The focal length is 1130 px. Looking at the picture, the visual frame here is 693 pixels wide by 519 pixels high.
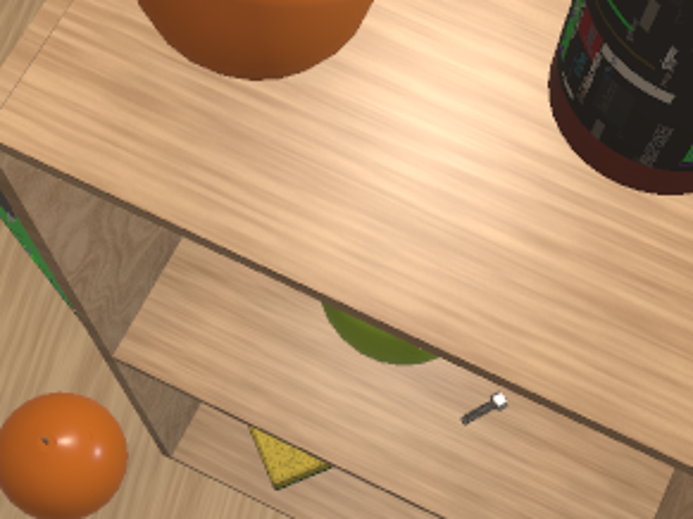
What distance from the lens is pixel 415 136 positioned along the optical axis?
0.347 meters

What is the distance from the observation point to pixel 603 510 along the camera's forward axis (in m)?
0.512

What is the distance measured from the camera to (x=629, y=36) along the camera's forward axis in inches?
11.35

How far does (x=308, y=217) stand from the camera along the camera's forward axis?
1.100 feet

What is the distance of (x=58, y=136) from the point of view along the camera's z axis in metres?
0.345

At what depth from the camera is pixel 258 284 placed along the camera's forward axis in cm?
55.4
